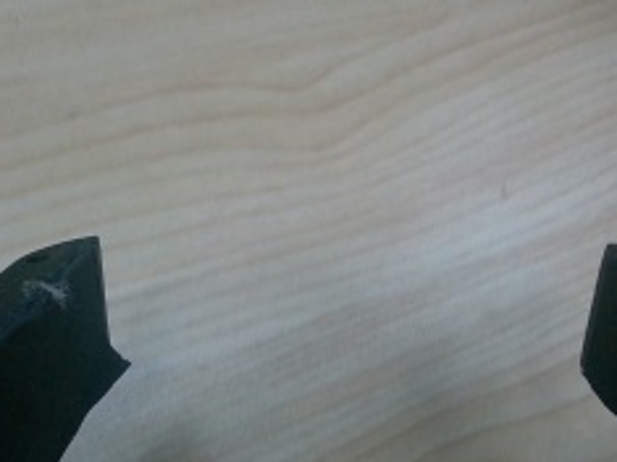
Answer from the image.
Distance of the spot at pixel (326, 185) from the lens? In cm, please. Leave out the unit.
15.5
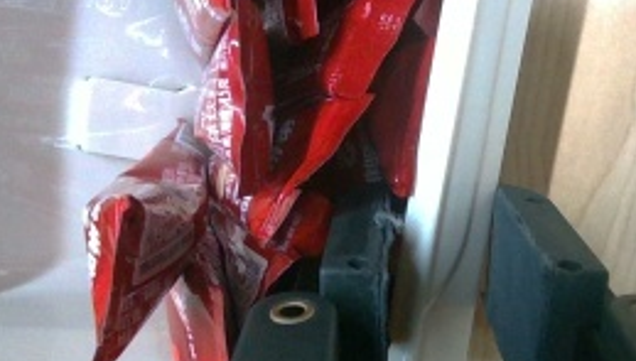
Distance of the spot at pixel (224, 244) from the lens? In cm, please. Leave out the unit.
10.8
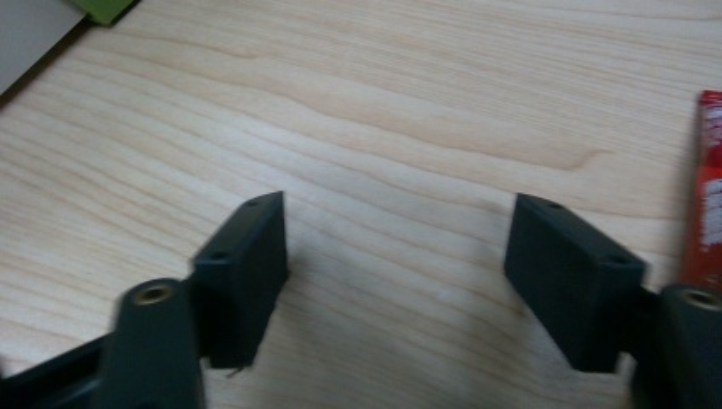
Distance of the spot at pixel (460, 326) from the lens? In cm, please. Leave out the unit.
9.9
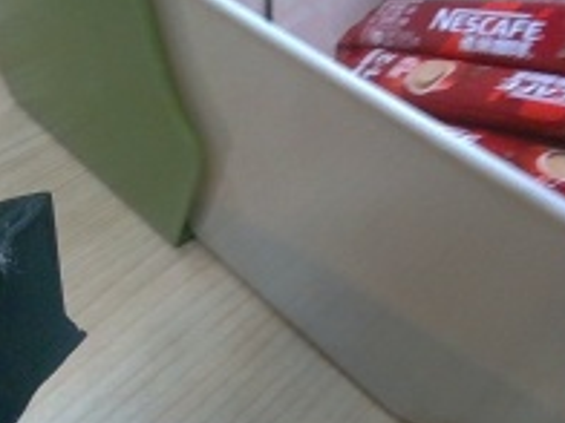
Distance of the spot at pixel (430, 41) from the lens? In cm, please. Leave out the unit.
20.3
